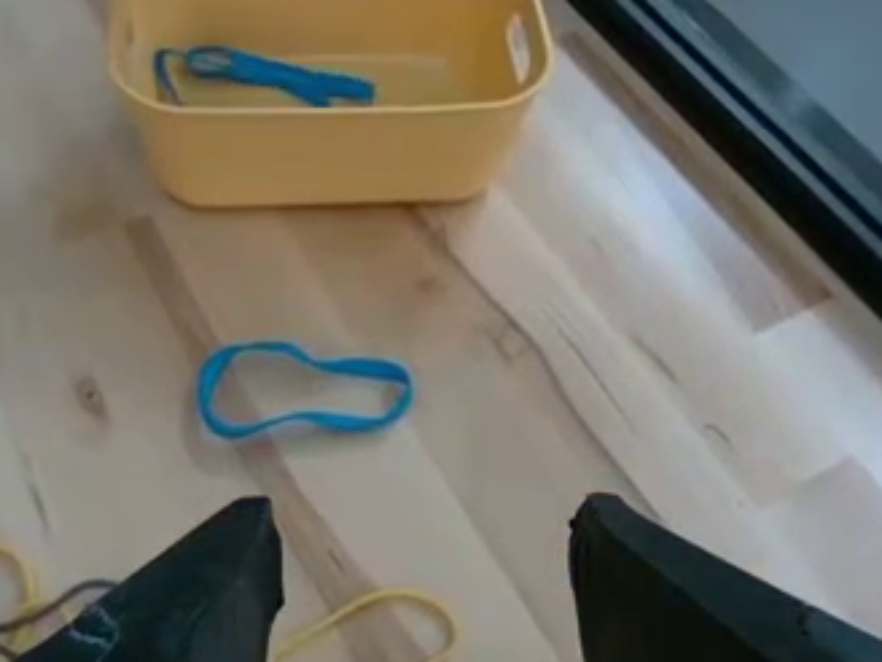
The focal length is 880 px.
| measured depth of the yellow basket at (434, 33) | 14.8 inches |
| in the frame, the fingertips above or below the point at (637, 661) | above |
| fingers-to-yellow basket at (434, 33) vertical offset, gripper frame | up by 2.6 inches |
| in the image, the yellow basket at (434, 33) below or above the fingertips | above |
